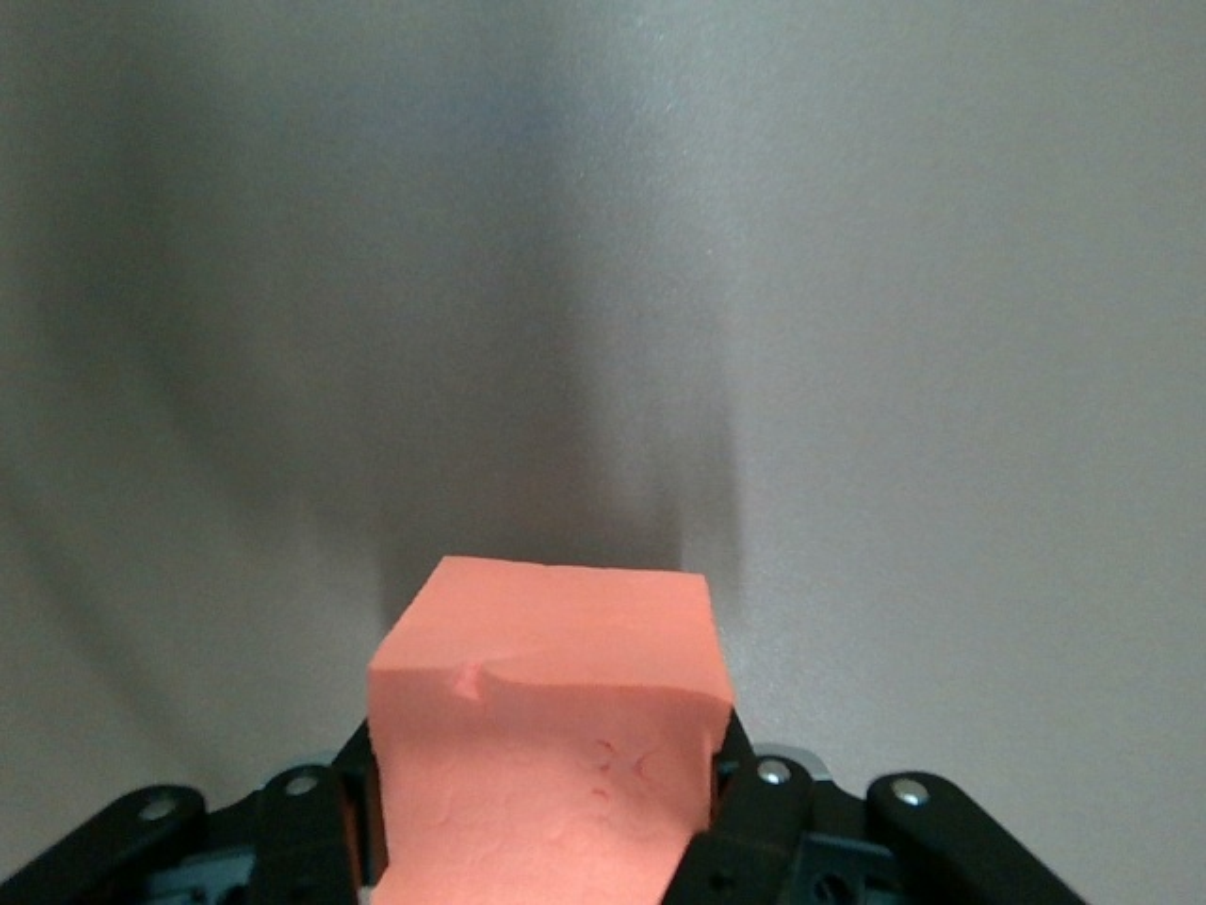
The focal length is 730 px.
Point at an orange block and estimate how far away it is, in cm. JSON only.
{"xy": [551, 702], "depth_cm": 12.2}
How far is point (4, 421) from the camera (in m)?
0.177
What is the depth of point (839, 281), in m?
0.178
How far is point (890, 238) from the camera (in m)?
0.178
